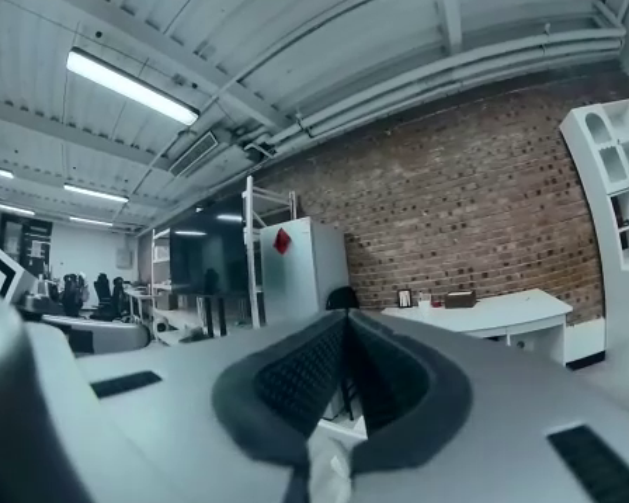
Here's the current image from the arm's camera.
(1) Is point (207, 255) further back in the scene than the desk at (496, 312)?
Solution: Yes.
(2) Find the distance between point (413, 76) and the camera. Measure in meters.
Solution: 1.14 meters or so.
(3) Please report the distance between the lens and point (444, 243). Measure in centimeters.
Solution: Estimated at 145 centimeters.
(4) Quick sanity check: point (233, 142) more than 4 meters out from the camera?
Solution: No.
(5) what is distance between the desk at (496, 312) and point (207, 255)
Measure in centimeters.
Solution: 200 centimeters or so.
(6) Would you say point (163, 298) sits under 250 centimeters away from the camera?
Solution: No.
